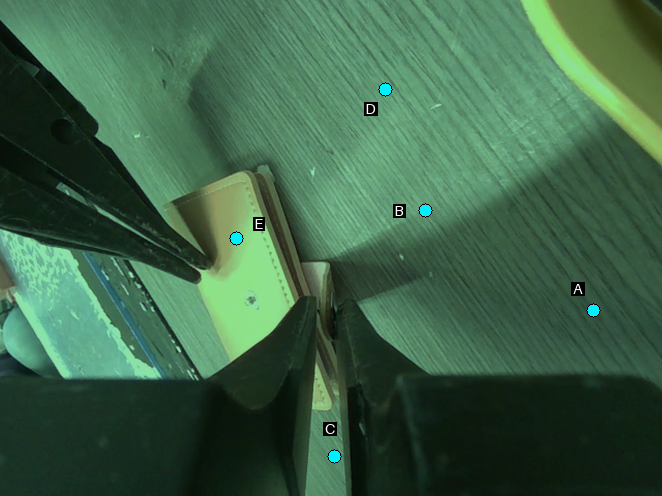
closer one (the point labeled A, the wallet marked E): The point labeled A.
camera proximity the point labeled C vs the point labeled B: The point labeled B.
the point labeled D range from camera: 0.130 meters.
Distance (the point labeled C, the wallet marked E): 0.133 meters.
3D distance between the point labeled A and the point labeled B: 0.053 meters.
